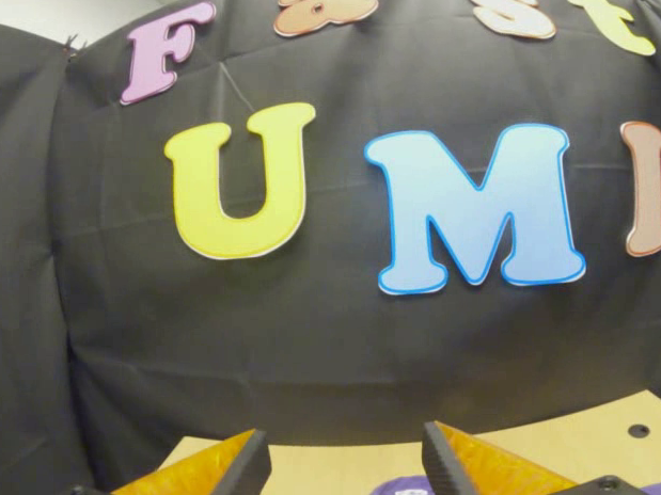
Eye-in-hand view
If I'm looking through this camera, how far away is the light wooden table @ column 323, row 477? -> Approx. 21.6in.
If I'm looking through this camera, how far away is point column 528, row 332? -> Approx. 23.1in.
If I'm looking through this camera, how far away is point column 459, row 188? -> Approx. 23.8in.
